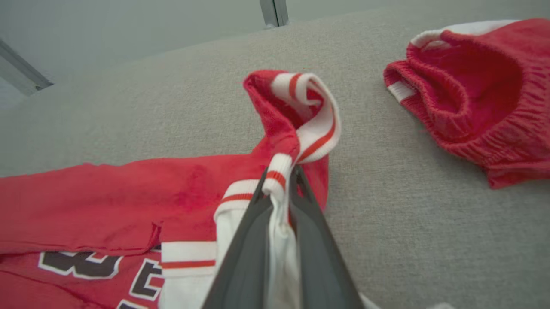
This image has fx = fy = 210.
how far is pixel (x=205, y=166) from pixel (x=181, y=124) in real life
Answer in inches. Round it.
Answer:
3 in.
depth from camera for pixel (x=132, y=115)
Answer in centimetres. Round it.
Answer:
26 cm.
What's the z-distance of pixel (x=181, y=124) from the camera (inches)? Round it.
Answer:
9 in.
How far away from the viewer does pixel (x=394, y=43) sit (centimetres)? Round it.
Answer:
23 cm.
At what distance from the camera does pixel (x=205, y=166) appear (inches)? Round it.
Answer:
7 in.
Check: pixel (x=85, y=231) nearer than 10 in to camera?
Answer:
Yes.
